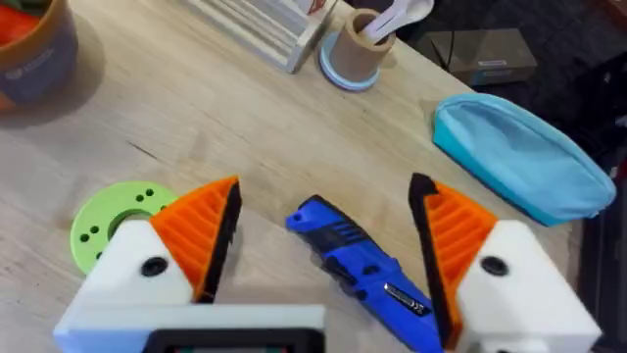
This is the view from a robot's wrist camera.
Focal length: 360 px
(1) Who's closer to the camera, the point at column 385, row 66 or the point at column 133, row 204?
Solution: The point at column 133, row 204.
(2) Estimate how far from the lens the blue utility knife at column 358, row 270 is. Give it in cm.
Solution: 32.4 centimetres.
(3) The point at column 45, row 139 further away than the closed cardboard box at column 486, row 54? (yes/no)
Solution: No.
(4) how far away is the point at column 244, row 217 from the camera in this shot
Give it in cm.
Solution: 34.4 centimetres.
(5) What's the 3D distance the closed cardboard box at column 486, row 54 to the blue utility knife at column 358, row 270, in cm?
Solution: 180.5 centimetres.
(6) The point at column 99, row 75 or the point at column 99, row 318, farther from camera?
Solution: The point at column 99, row 75.
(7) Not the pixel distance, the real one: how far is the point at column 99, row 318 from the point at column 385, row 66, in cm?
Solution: 43.9 centimetres.
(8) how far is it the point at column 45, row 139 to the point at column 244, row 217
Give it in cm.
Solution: 18.2 centimetres.
